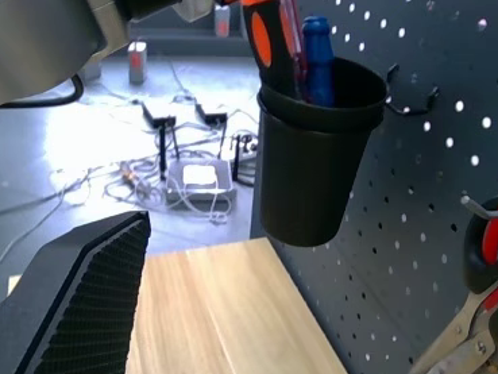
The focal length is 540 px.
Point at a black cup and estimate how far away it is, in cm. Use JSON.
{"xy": [302, 130], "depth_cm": 29.2}
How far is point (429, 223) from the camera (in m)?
0.335
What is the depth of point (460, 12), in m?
0.285
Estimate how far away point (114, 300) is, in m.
0.083
